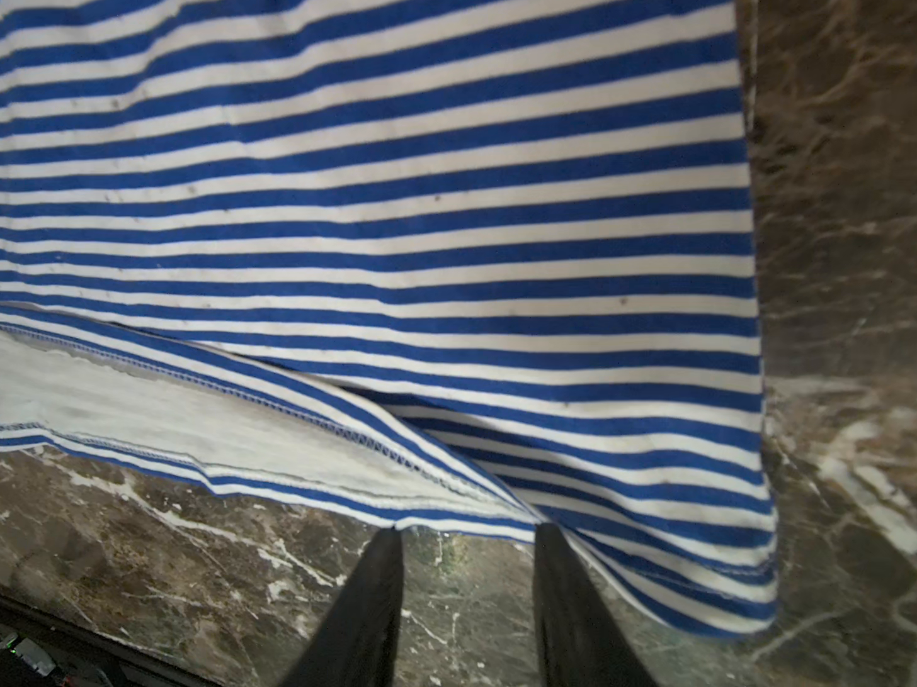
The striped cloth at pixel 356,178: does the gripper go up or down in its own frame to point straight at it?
Go up.
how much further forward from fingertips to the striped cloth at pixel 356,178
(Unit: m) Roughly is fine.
Close to 0.06 m.
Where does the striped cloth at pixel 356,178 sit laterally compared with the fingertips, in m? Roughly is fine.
0.03 m left, approximately.
